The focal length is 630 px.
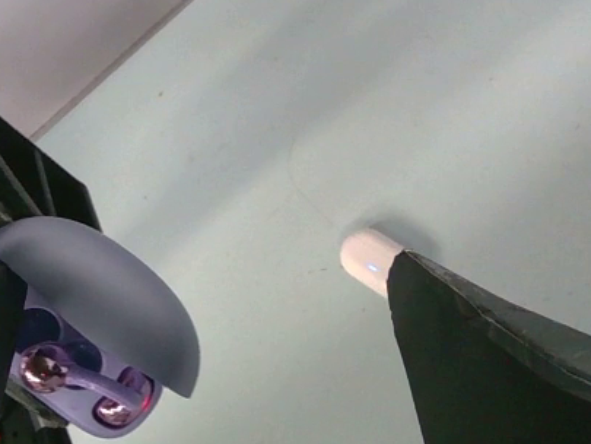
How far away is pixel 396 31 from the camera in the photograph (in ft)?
1.899

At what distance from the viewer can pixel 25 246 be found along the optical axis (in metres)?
0.134

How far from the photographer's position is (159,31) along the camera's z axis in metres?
0.689

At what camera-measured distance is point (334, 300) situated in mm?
515

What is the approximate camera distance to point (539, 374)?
0.291ft

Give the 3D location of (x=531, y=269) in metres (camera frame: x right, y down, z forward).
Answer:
(0.164, 0.033, 0.473)

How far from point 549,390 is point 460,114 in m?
0.468

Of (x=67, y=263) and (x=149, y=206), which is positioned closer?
(x=67, y=263)

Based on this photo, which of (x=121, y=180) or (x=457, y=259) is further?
(x=121, y=180)

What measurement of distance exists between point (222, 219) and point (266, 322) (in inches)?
4.19

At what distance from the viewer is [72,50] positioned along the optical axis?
2.361 ft

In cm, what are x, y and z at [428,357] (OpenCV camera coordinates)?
(2.5, 2.6, 13.0)

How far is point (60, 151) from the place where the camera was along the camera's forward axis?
2.245 ft

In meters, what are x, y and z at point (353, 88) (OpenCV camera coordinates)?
(0.050, -0.121, 0.575)

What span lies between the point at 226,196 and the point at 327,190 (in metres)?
0.098

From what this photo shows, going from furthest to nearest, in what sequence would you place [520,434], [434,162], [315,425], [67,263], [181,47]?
[181,47]
[434,162]
[315,425]
[67,263]
[520,434]

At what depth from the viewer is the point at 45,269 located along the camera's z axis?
0.438ft

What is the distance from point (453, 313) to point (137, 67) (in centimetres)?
63.4

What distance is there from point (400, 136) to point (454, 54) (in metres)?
0.085

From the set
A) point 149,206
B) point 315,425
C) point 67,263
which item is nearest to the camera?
point 67,263

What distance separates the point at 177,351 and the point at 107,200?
52.1cm

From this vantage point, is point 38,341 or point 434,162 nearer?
point 38,341

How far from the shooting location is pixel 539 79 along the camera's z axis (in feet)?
1.696
